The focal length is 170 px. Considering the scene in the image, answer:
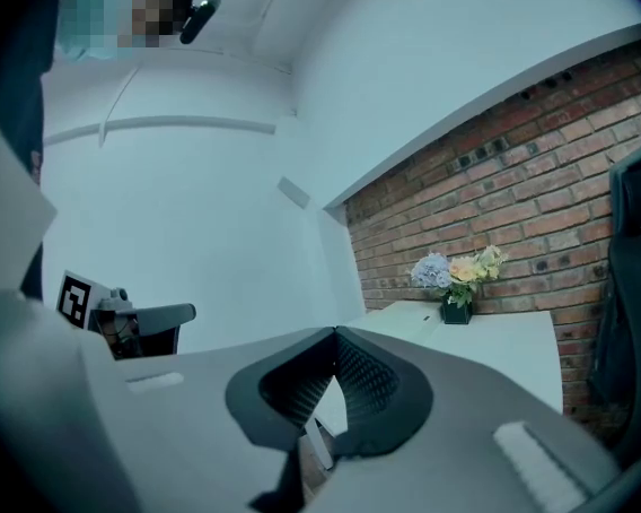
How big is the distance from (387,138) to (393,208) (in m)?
0.317

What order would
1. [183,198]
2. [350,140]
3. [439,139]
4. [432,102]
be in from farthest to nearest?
[183,198] > [350,140] > [439,139] > [432,102]

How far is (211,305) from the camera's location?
784 millimetres

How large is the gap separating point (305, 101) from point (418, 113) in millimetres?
996

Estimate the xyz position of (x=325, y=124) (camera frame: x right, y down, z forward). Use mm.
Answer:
(16, -763, 835)

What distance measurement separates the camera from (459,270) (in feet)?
1.195

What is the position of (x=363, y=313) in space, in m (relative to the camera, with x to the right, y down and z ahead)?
(0.261, 0.351, 1.002)

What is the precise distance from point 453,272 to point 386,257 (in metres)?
0.441

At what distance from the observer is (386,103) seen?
1.595ft

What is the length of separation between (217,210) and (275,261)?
0.436m

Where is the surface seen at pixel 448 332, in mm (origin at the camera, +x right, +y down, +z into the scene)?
(412, 259, 452)

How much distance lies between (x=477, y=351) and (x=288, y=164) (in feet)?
3.914

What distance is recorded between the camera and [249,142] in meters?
0.996

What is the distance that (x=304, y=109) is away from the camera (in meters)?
1.009

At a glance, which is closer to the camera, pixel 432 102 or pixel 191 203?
pixel 432 102

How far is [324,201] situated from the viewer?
961 millimetres

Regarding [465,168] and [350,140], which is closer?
[465,168]

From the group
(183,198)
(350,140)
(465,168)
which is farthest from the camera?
(183,198)

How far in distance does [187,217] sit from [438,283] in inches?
44.54

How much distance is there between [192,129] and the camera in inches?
32.34

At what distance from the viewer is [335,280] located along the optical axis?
960mm

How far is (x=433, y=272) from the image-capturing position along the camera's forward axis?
41.9 cm

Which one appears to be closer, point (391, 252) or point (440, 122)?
point (440, 122)
